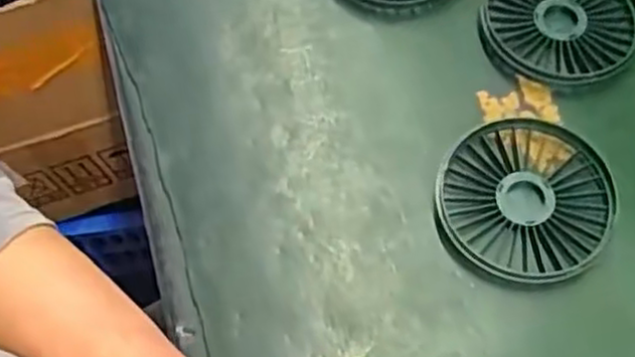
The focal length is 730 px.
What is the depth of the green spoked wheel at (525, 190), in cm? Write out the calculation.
Edges: (434, 201), (616, 201)
Physical span: about 9.2 cm
Span in pixels = 616 - 434 = 182 px
Distance = focal length * physical span / span in pixels = 730 * 9.2 / 182 = 36.9 cm
